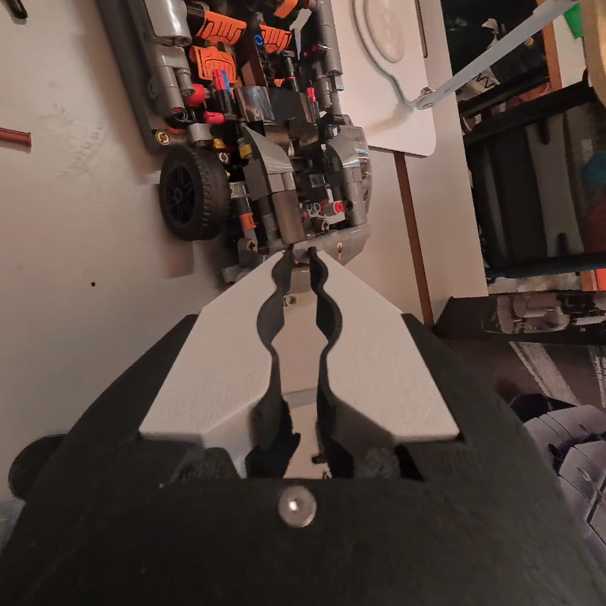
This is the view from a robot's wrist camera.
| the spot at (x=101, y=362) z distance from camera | 0.145 m |
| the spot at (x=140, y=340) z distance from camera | 0.156 m |
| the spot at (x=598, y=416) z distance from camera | 0.241 m |
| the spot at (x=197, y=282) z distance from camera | 0.175 m |
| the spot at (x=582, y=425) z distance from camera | 0.249 m |
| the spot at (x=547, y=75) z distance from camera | 1.402 m |
